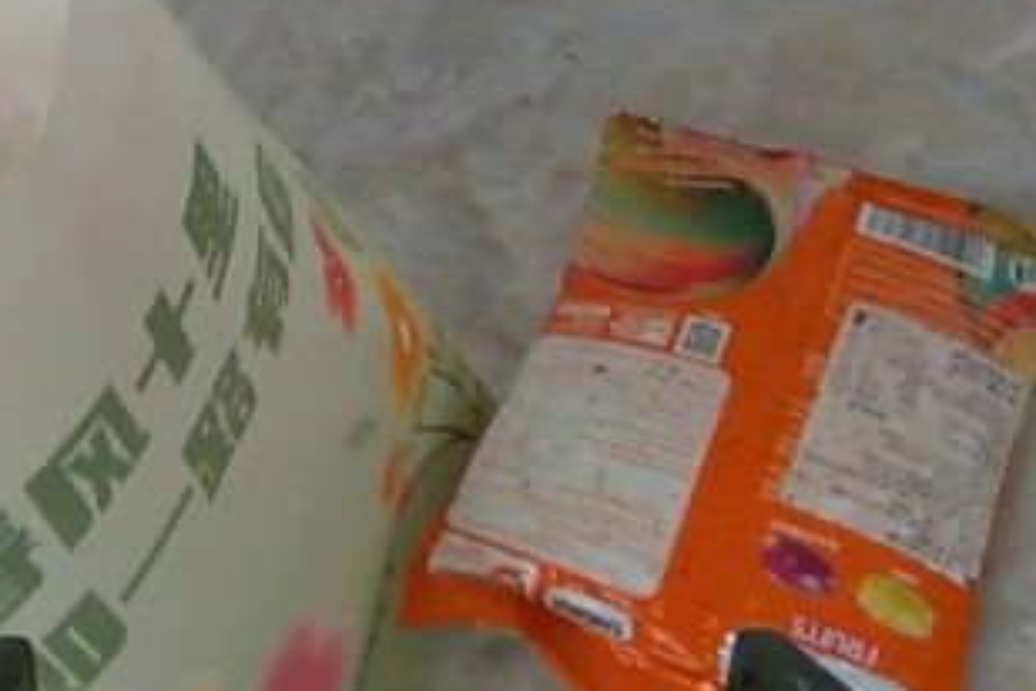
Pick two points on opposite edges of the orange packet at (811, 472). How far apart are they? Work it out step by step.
True size ~ 12.3 cm
Edge pixels: (510, 389), (991, 522)
Apparent size = sqrt((991 - 510)**2 + (522 - 389)**2) = 499 px
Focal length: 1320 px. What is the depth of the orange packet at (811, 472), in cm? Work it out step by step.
Depth = focal length * true size / apparent size = 1320 * 12.3 / 499 = 32.5 cm
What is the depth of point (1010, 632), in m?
0.317
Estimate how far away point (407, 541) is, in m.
0.337
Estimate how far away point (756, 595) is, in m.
0.306
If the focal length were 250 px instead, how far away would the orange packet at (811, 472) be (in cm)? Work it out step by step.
Depth = focal length * true size / apparent size = 250 * 12.3 / 499 = 6.2 cm
